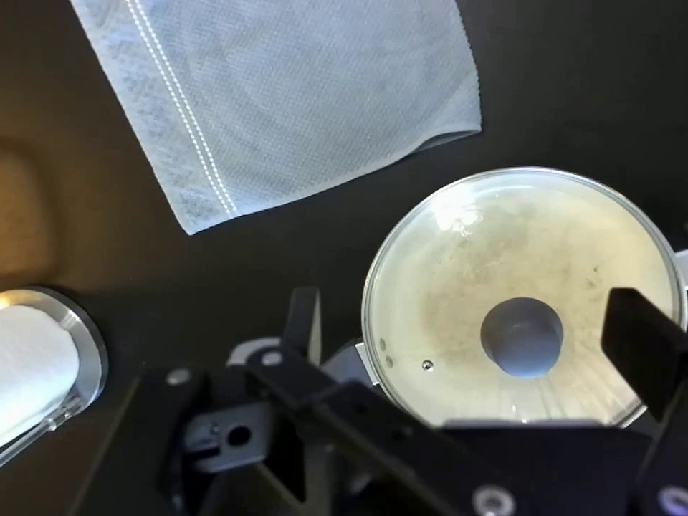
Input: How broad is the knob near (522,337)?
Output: About 64 millimetres
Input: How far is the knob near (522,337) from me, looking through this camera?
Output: About 417 millimetres
